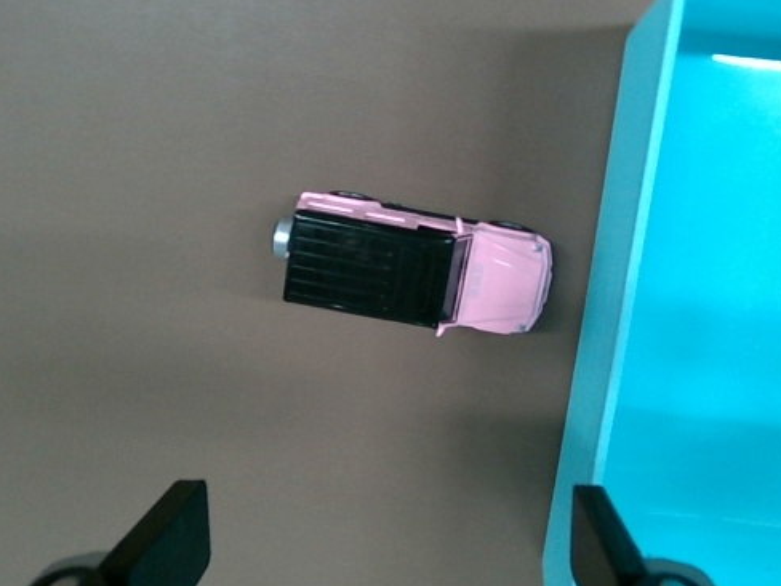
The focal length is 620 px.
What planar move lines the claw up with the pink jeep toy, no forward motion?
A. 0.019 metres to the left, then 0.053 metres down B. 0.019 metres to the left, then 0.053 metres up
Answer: B
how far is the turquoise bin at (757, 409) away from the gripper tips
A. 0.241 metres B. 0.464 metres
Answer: A
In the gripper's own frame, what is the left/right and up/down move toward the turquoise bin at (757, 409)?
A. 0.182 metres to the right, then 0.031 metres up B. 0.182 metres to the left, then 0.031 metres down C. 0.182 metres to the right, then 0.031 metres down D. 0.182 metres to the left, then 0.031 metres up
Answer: C
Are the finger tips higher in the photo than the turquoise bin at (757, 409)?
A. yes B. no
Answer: B
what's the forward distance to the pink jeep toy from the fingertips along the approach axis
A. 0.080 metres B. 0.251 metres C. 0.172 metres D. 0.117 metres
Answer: D
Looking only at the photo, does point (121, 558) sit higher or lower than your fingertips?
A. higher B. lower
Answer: B
